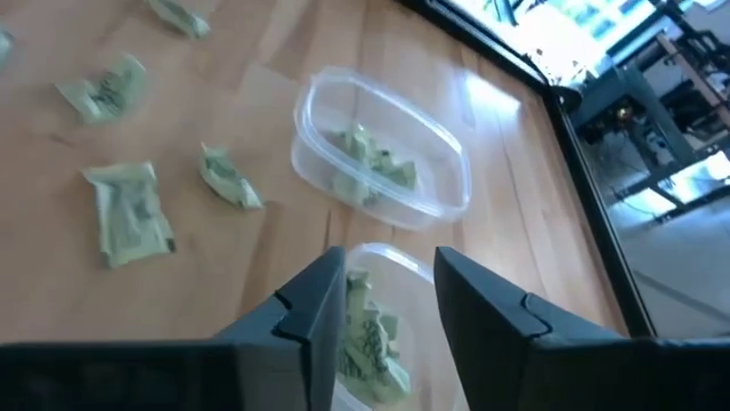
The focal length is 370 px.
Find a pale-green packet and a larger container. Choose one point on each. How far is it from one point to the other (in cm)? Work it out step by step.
Pale-green packet: at (221, 176), depth ≈ 22.9 cm
Larger container: at (346, 102), depth ≈ 31.9 cm
Difference in the image plane ≈ 10.0 cm
Depth difference = 31.9 − 22.9 = 9.0 cm
Distance = √(difference in the image plane² + depth difference²) = √(10.0² + 9.0²) = 13.5 cm
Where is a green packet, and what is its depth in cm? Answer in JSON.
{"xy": [138, 239], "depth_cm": 18.9}
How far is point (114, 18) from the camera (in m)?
0.256
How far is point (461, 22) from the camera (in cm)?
57.1
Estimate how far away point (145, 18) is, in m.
0.270
